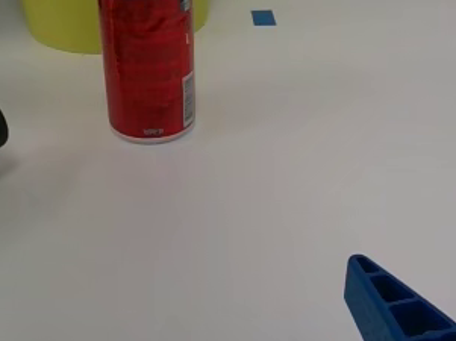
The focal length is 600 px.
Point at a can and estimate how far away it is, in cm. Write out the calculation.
Position in the image: (146, 5)
Opposite edges: (102, 44), (193, 40)
Apparent size = sqrt((193 - 102)**2 + (44 - 40)**2) = 91 px
True size ~ 4.9 cm
Distance from the camera = focal length * true size / apparent size = 600 * 4.9 / 91 = 32.3 cm
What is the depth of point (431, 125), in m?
0.354
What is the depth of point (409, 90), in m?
0.394
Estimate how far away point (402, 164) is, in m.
0.319
